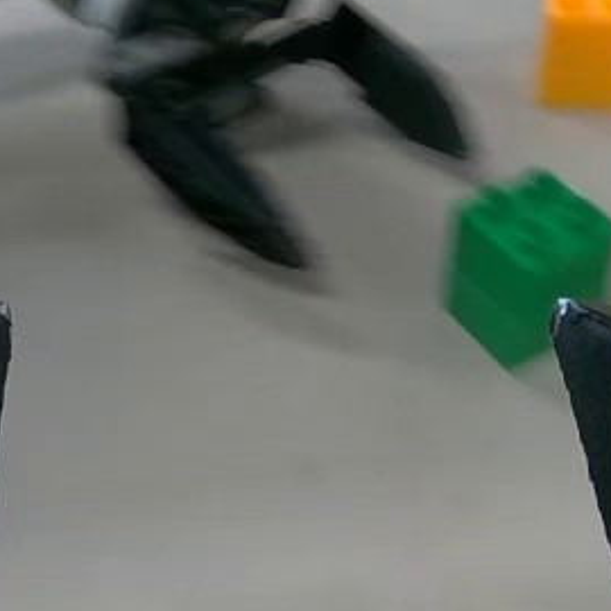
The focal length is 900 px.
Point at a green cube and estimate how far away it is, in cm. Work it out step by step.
Location: (532, 245)
Opposite edges: (460, 322), (583, 199)
Size in pixels = √((583 − 460)² + (322 − 199)²) = 174 px
True size ≈ 4.4 cm
Distance = focal length × true size / size in pixels = 900 × 4.4 / 174 = 22.8 cm
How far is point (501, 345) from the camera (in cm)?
22.7
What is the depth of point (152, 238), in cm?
28.3
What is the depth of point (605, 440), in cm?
9.1
